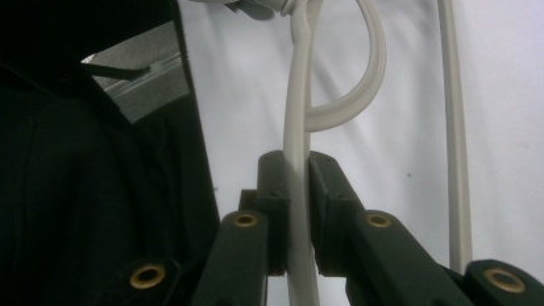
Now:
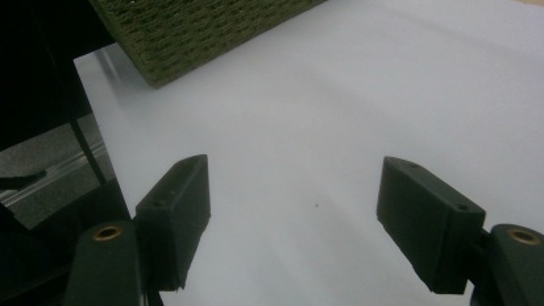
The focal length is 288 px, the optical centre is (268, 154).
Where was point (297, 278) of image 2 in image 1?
hidden
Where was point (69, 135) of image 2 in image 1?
[169, 34]
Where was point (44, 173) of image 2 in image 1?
[148, 68]
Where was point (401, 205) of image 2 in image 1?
on the gripper
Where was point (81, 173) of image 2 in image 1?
[177, 73]
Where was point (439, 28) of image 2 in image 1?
out of view
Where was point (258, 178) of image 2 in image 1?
[342, 126]
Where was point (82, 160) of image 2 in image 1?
[179, 60]
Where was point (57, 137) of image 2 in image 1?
[160, 35]
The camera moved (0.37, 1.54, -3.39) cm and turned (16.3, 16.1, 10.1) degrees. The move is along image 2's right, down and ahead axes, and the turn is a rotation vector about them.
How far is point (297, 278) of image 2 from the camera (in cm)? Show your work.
Match in image 1: hidden, so can't triangulate
Depth by eye: about 19.2 cm
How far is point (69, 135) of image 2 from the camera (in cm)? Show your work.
Match in image 1: (169, 34)
Lens distortion: small
Corrected for the turn = (169, 34) rotated by (-16.3, -16.1, -10.1) degrees = (62, 139)
Shift in x = 62 - 69 = -7 px, too small to triangulate
Depth by eye: about 132.3 cm
